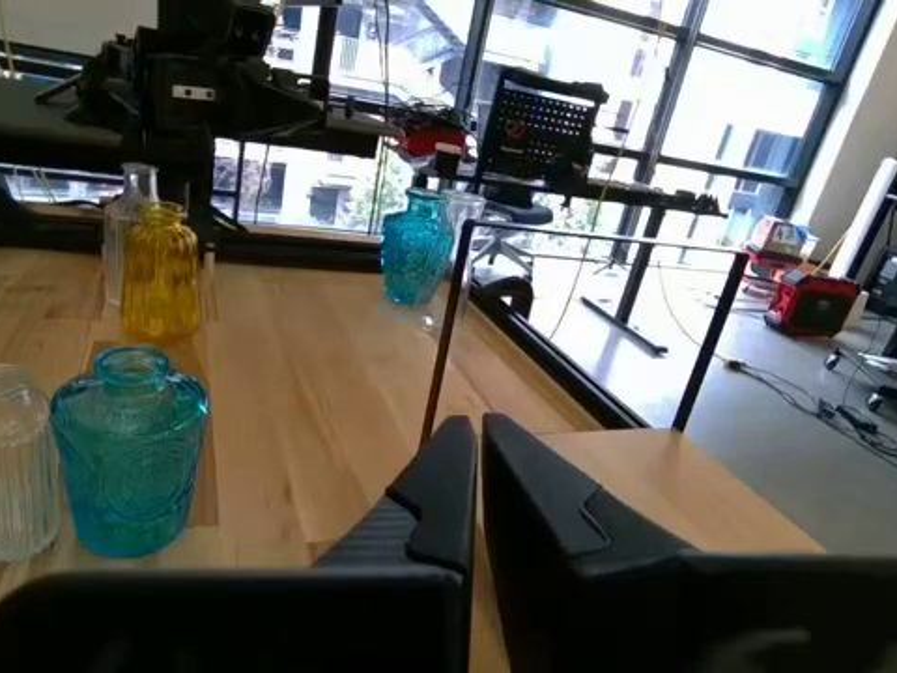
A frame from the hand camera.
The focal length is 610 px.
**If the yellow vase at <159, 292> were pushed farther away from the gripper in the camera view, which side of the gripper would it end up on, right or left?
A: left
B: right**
A: left

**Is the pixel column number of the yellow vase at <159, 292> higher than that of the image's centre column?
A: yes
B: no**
B: no

